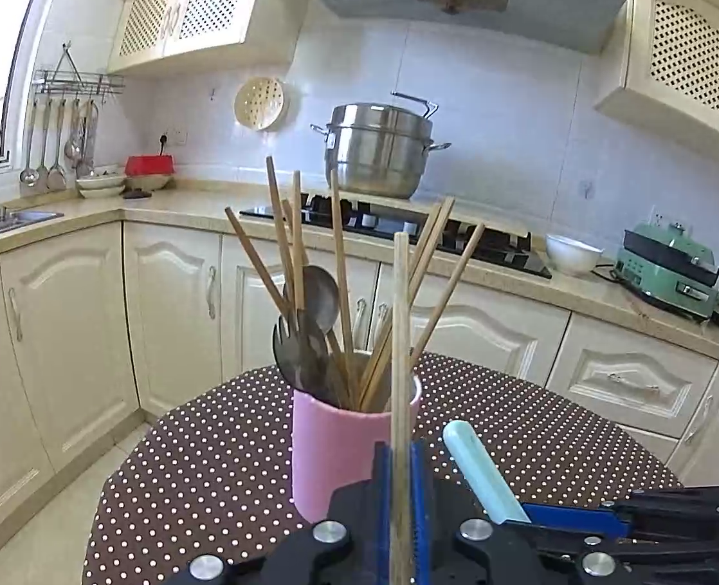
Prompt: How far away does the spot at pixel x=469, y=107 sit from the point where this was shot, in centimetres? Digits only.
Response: 114.1

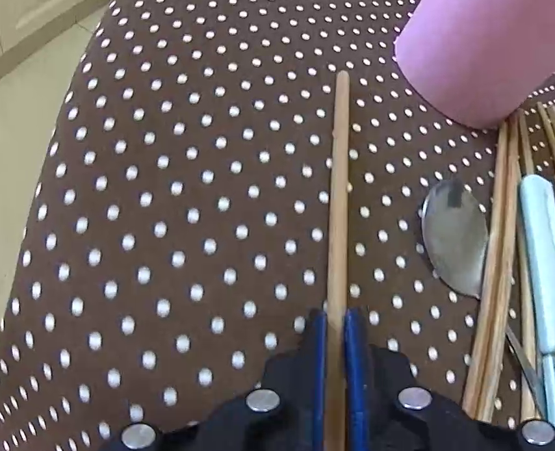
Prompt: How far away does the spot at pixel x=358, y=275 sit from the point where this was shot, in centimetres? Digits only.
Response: 14.4

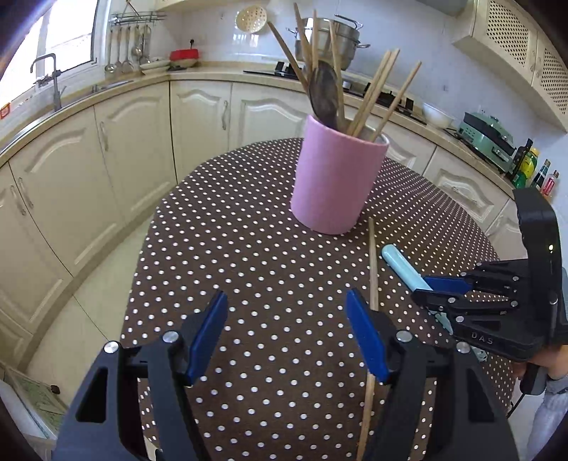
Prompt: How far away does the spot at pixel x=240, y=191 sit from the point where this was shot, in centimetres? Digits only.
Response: 26.7

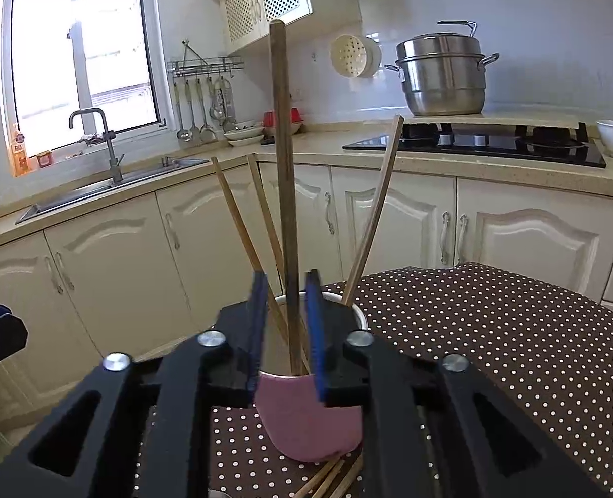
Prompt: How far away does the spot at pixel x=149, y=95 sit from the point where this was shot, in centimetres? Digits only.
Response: 139.7

